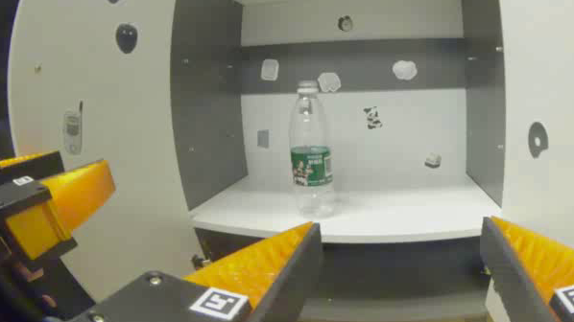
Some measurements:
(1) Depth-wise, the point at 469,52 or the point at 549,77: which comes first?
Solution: The point at 549,77
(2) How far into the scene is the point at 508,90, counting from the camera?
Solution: 11.2 in
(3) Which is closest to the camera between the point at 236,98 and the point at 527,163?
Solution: The point at 527,163
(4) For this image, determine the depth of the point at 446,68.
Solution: 21.3 in
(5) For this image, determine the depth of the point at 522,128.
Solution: 10.2 in
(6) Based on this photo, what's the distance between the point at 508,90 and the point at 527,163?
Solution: 4.2 in
